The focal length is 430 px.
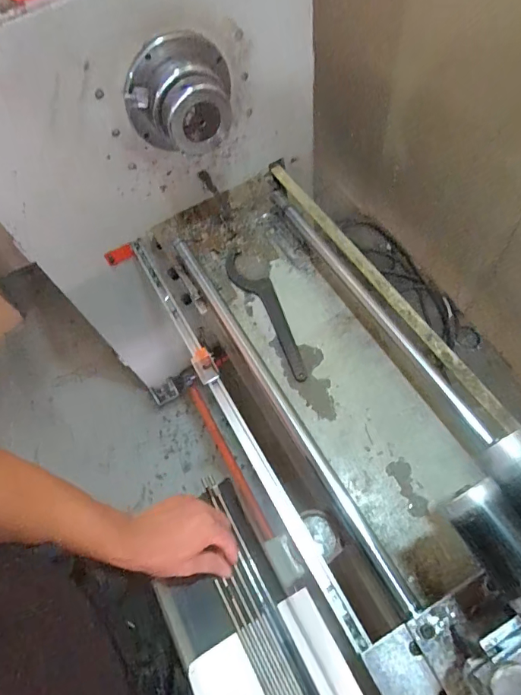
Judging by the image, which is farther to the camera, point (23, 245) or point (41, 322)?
point (41, 322)

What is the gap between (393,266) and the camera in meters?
1.60

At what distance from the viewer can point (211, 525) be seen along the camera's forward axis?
1.632 ft

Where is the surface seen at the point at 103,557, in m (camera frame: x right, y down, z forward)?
(-0.162, 0.217, 0.443)

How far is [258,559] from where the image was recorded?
2.297 feet

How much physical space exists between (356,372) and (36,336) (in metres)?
1.23

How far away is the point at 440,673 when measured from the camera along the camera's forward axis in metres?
0.46

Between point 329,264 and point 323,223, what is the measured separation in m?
0.10

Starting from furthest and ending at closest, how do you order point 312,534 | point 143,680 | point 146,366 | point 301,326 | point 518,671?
point 146,366, point 301,326, point 312,534, point 143,680, point 518,671

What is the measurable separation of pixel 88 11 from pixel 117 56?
17.2cm

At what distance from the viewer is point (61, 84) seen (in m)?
0.64

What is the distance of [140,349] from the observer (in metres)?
1.27

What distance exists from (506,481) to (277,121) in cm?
76.3

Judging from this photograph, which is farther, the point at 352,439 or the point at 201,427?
the point at 201,427

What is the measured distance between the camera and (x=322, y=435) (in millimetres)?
699

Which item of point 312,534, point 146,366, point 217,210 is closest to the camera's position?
point 312,534

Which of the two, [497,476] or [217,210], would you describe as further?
[217,210]

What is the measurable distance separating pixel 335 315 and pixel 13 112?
2.036 feet

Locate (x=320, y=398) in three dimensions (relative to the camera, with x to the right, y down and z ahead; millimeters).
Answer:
(101, 87, 724)

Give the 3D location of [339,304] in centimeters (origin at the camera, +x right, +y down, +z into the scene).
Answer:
(14.8, -8.1, 80.7)

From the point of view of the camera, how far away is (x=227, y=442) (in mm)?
1348

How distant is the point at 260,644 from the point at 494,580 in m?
0.28

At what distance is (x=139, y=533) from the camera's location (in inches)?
18.23
